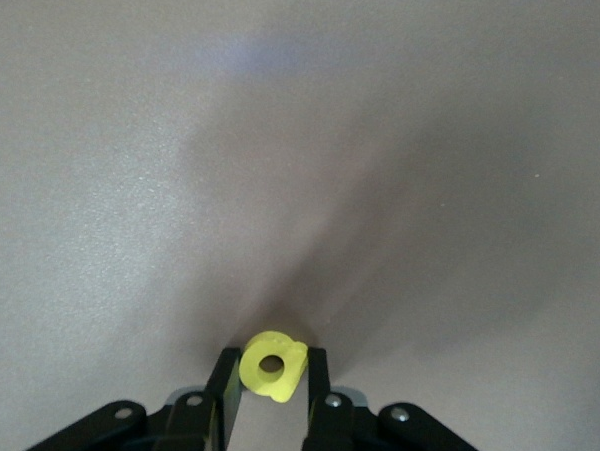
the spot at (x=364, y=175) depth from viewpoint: 150 millimeters
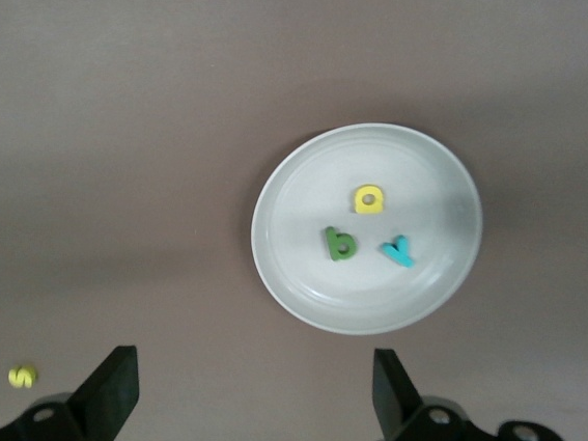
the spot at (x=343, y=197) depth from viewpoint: 358 millimeters
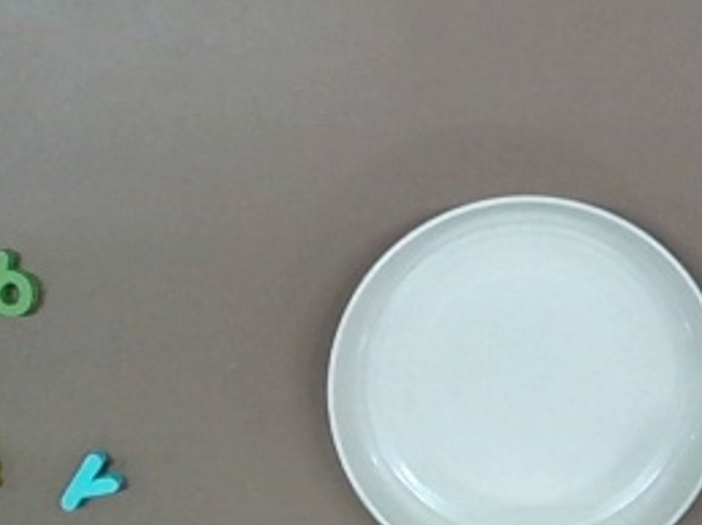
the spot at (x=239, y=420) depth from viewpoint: 568 millimeters
